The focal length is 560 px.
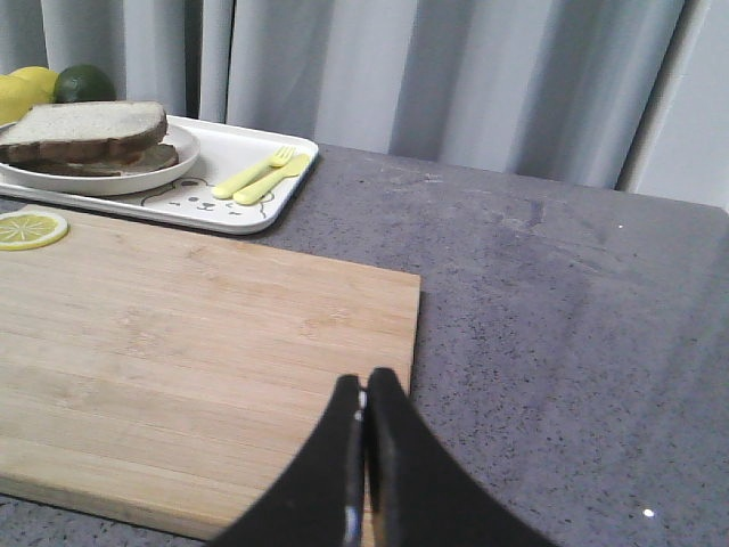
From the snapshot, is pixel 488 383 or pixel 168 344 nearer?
pixel 168 344

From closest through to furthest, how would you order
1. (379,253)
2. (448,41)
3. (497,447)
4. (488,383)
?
1. (497,447)
2. (488,383)
3. (379,253)
4. (448,41)

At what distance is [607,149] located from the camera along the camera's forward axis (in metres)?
0.723

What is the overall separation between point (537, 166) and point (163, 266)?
0.541 meters

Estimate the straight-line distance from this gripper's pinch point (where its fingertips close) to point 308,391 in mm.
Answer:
202

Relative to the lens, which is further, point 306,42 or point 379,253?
point 306,42

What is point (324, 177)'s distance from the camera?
0.644 meters

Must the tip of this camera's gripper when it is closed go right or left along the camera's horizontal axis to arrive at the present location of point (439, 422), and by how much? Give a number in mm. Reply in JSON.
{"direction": "right", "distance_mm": 43}

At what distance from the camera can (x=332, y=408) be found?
96 mm

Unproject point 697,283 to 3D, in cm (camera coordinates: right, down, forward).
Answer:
(31.3, 2.1, 52.7)

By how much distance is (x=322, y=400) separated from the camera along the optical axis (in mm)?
307

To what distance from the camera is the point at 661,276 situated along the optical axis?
0.529 metres

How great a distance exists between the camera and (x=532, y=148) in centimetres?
74.9

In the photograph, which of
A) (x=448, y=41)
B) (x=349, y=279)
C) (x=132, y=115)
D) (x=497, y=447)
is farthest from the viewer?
(x=448, y=41)

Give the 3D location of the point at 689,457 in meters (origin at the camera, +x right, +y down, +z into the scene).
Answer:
(0.191, 0.114, 0.328)

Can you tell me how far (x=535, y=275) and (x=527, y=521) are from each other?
0.262m

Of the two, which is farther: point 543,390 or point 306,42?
point 306,42

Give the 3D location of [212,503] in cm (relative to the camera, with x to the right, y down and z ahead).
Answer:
(-6.5, 10.6, 24.8)

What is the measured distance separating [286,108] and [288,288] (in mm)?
449

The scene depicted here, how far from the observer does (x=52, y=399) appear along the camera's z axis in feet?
0.941

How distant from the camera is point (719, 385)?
0.392 meters

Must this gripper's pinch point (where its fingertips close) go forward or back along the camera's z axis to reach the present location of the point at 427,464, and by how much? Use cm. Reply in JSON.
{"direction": "back", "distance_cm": 3.8}

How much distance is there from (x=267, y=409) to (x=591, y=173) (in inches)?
23.55

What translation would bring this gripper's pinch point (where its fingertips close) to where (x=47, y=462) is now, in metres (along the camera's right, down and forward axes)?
(-0.144, 0.059, 0.139)

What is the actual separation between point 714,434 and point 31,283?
0.442 m

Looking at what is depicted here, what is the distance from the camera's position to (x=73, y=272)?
0.384 meters

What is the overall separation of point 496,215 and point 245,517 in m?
0.573
